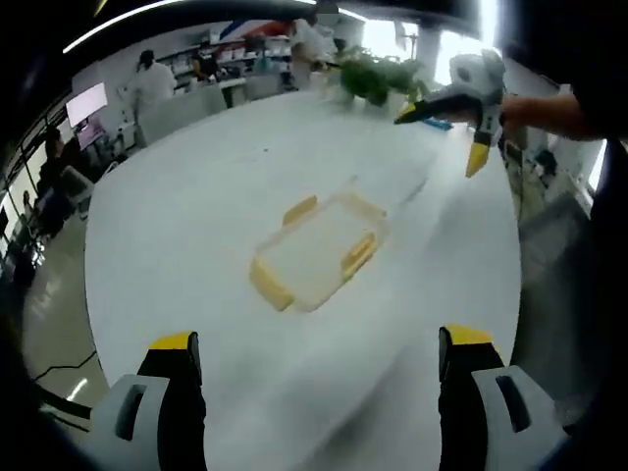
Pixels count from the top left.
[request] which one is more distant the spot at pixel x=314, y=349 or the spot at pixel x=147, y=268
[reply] My answer is the spot at pixel x=147, y=268.
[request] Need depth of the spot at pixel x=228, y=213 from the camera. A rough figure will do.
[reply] It's about 12 in away.
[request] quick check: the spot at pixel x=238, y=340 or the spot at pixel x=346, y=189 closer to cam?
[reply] The spot at pixel x=238, y=340 is the nearer one.
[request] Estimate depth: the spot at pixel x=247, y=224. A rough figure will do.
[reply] It's about 12 in away.
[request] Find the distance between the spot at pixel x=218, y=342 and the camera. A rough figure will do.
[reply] Somewhere near 7 in.
